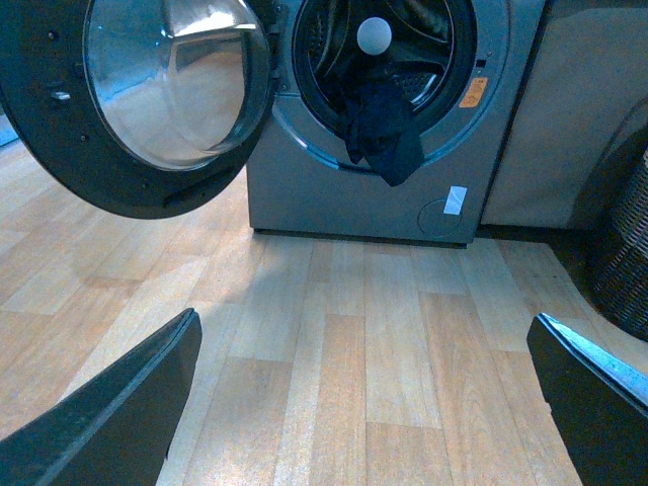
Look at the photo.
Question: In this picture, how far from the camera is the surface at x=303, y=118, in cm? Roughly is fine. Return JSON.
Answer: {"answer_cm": 93}

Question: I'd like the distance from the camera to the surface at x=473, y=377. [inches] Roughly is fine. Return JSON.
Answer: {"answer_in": 31}

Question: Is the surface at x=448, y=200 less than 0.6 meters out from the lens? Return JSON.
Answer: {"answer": false}

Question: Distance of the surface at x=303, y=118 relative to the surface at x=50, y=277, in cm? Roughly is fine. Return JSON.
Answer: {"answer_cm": 70}

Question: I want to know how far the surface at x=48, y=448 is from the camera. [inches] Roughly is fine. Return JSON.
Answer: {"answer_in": 2}

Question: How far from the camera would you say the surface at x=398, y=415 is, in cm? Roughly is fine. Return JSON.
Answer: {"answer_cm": 70}

